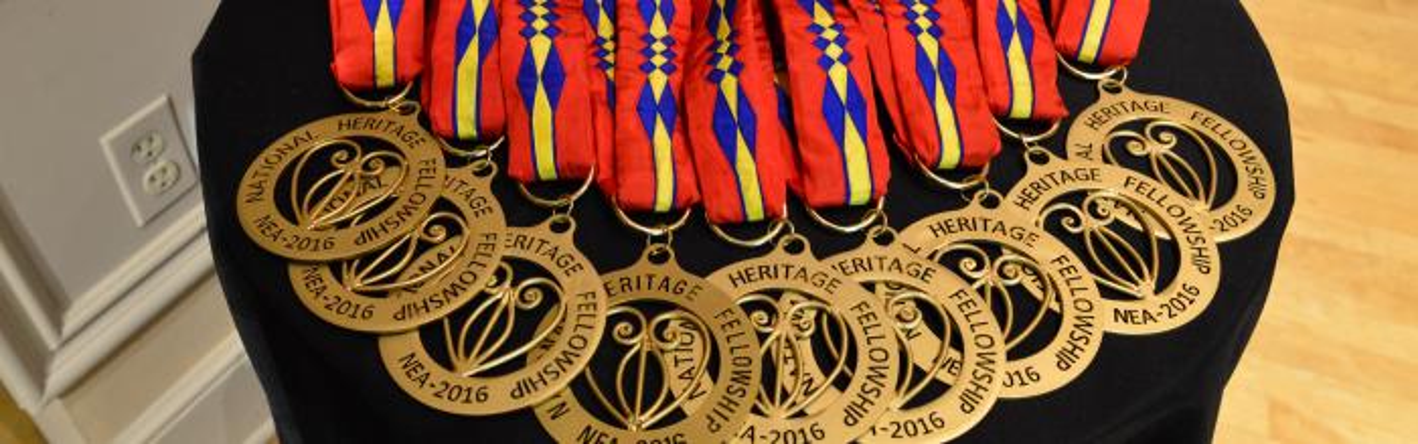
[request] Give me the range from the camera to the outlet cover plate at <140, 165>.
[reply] 166.3 cm
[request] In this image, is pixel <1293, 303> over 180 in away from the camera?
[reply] no
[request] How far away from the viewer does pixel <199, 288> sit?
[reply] 178.2 cm
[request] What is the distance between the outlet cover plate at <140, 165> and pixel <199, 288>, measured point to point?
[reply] 17.0 cm
